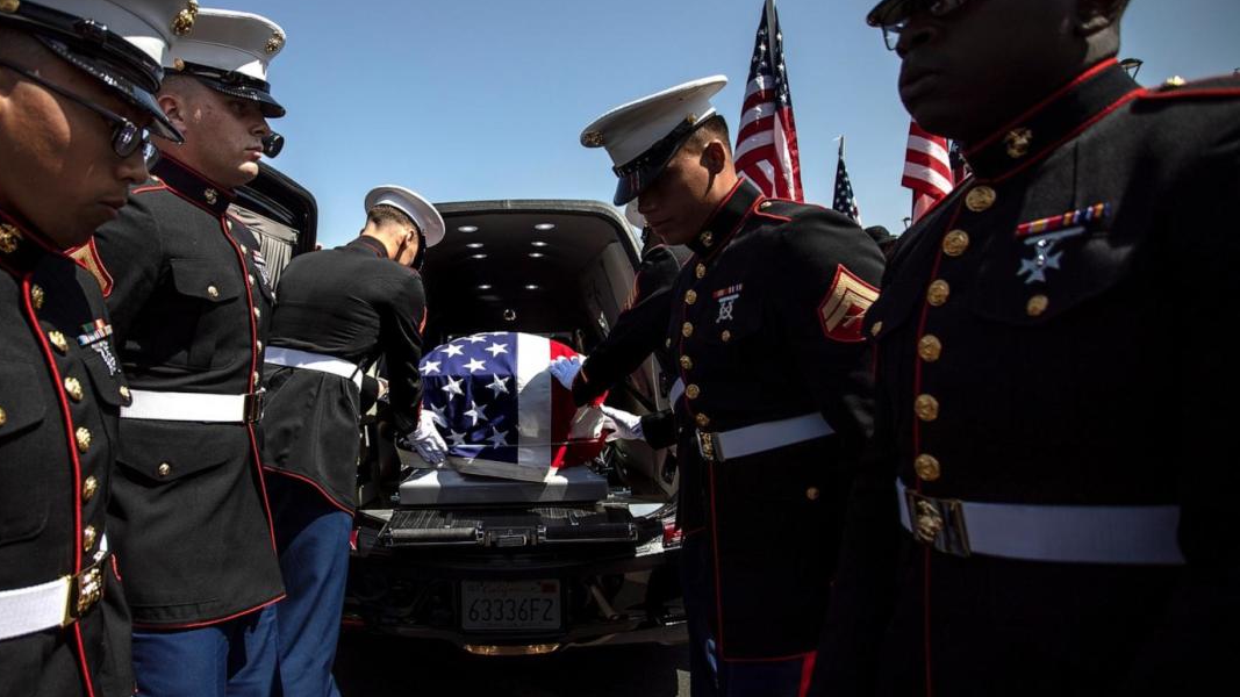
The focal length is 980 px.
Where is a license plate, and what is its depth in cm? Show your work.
Location: (511, 605)
Edges: (463, 605), (558, 605)
Size in the image = 558 − 463 = 95 px
True size ≈ 27.6 cm
Distance = focal length × true size / size in the image = 980 × 27.6 / 95 = 284.7 cm
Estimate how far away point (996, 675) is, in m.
1.094
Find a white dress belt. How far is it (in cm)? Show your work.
Location: (1045, 529)
Edges: (901, 519), (1178, 540)
Size in the image = √((1178 − 901)² + (540 − 519)²) = 278 px
True size ≈ 30.4 cm
Distance = focal length × true size / size in the image = 980 × 30.4 / 278 = 107.2 cm
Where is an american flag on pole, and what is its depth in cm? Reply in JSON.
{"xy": [768, 114], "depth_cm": 495.4}
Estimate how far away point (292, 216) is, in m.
3.497
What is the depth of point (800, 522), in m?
1.825
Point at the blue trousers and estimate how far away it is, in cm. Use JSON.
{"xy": [308, 642], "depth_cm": 249.4}
